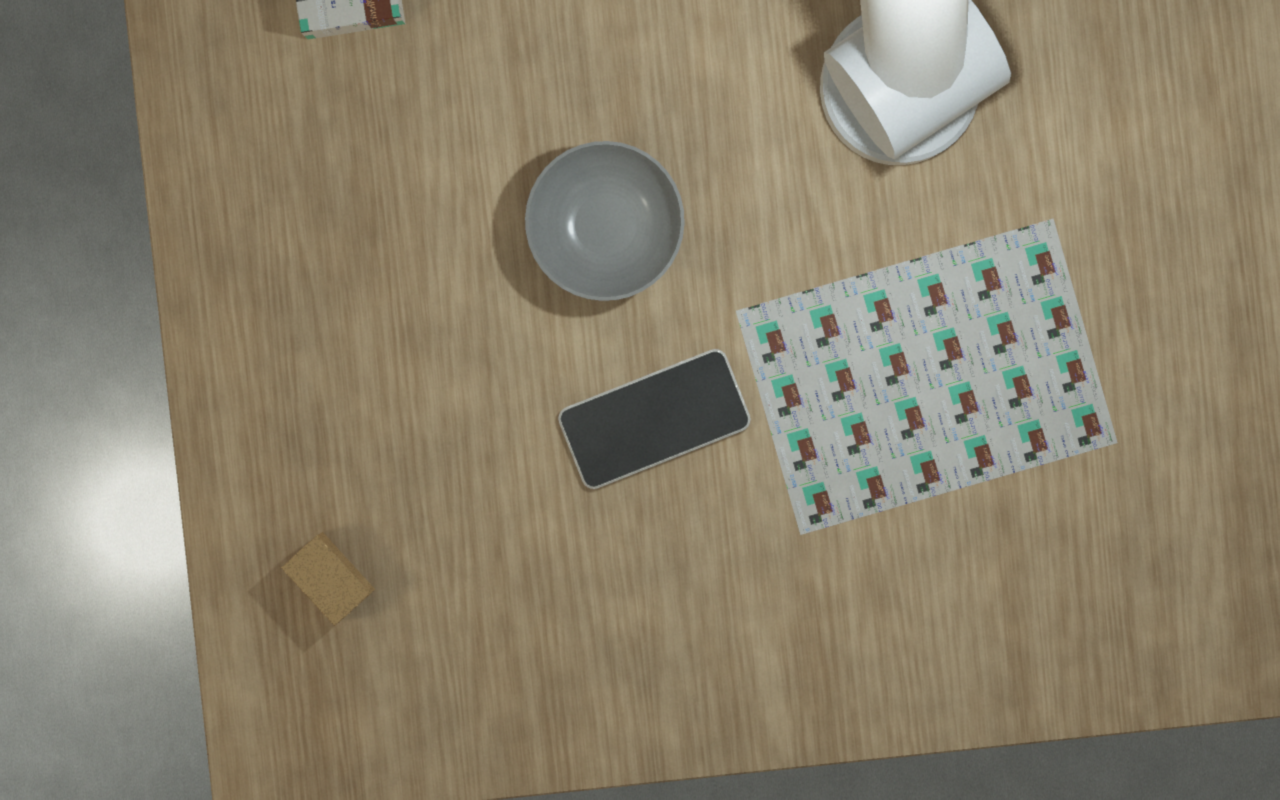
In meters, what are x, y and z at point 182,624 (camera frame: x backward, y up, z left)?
(-2.793, -0.304, 0.620)

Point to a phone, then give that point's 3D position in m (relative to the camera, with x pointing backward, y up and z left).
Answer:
(654, 419), at (-1.846, -0.017, -0.013)

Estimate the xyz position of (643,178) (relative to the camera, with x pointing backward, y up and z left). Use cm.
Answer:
(-183.1, 19.7, -0.3)

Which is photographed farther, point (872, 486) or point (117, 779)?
point (117, 779)

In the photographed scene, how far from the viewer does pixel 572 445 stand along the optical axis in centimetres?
184.7

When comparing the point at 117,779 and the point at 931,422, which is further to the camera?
the point at 117,779

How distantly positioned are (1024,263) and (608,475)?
0.419 m

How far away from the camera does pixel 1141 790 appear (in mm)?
2796

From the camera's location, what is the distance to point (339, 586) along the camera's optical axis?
71.74 inches

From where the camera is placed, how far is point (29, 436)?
2788mm

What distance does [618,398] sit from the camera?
6.056ft

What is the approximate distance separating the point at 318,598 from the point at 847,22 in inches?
27.46

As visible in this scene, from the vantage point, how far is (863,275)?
1.851 m

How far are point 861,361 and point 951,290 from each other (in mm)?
103

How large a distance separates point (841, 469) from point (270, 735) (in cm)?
56.9

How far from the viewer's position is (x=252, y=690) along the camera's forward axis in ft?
6.102

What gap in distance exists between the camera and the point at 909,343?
1852mm
